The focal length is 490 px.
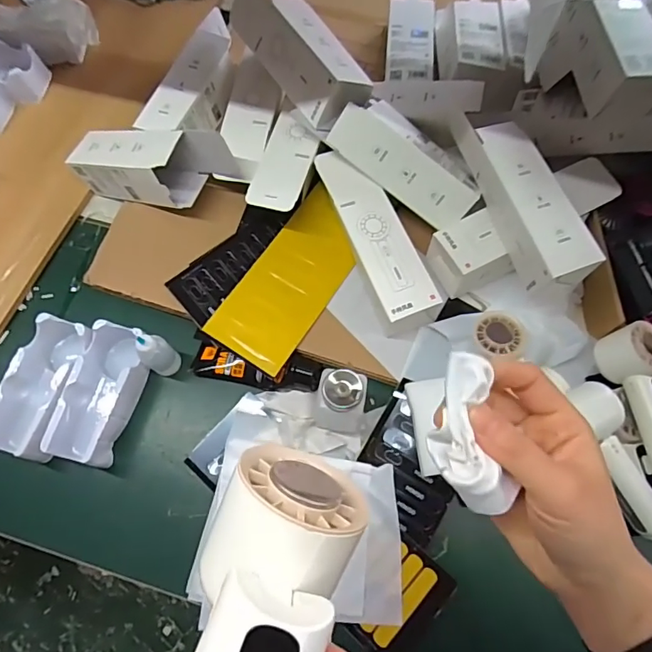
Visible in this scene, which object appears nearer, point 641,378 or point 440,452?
point 440,452

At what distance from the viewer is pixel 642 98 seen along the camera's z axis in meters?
0.53

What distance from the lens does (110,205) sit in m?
0.70

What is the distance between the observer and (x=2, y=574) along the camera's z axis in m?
1.16

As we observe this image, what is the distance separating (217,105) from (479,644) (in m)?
0.74

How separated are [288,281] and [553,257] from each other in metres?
0.30

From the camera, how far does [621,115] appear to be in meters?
0.55

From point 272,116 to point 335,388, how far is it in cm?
39.2

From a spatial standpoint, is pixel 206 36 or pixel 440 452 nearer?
pixel 440 452

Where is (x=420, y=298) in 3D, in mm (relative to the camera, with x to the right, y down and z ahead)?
(106, -31, 548)

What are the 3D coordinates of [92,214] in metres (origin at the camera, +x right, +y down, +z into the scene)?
(-0.332, -0.159, 0.694)

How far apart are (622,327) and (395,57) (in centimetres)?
45.8

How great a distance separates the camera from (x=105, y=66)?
78.7 centimetres

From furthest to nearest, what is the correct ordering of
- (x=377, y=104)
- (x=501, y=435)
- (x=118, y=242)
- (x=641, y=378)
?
(x=118, y=242) → (x=377, y=104) → (x=641, y=378) → (x=501, y=435)

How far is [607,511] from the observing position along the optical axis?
0.24 metres

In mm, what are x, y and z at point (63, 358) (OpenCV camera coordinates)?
(-335, 42, 625)

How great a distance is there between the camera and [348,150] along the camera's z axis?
0.59 metres

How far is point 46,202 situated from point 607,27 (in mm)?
717

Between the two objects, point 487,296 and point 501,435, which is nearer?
point 501,435

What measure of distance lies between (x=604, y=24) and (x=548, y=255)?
0.24 m

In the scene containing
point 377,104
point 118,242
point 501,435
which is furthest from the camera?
point 118,242

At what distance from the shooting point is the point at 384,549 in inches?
20.84

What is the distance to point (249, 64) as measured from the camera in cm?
65.9
